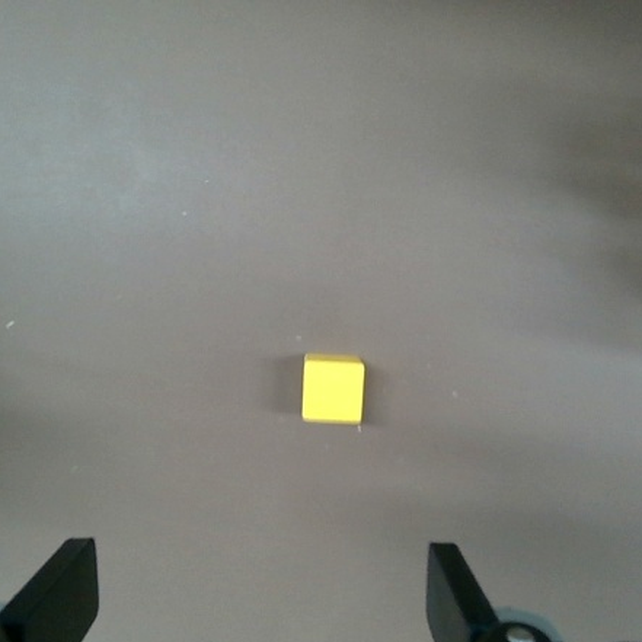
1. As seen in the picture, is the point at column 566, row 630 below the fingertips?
yes
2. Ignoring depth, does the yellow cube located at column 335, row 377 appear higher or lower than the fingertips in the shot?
higher
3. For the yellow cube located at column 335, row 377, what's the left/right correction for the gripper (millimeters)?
right by 39
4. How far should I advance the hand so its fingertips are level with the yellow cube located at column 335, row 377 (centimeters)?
30.2
